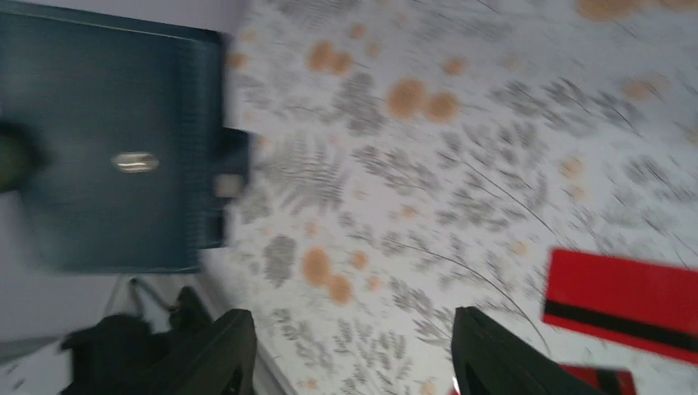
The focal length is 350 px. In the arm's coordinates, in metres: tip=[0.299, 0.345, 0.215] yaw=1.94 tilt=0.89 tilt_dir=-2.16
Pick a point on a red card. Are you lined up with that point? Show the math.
Red card: pixel (619, 299)
Spot straight below the gripper: (528, 302)
Error right in the picture ≈ 0.054 m
Error up in the picture ≈ 0.003 m
Picture right, in the arm's axes = (cos(yaw), sin(yaw)) = (cos(1.94), sin(1.94)) = (-0.361, 0.933)
Picture up, in the arm's axes = (-sin(yaw), cos(yaw)) = (-0.933, -0.361)
Move = error right * picture right + error up * picture up = 0.054 * (-0.361, 0.933) + 0.003 * (-0.933, -0.361) = (-0.022, 0.049) m
Goal = tip + move = (0.299, 0.345) + (-0.022, 0.049) = (0.277, 0.394) m
Distance to move = sqrt((-0.022)^2 + 0.049^2) = 0.054 m
Lined up (within 0.02 m)? 0.054 >= 0.02, so no
